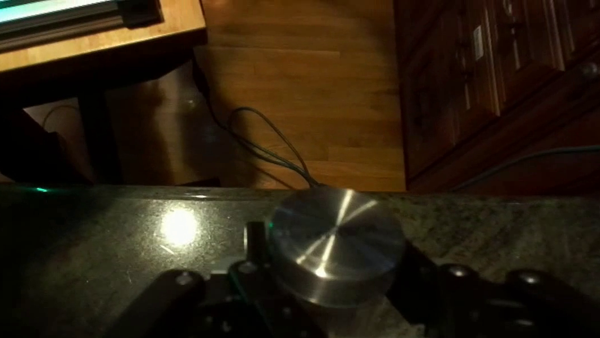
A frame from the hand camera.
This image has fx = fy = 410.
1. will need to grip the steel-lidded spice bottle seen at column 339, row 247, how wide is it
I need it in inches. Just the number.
1.7
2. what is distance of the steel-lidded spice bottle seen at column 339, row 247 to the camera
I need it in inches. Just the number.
5.2
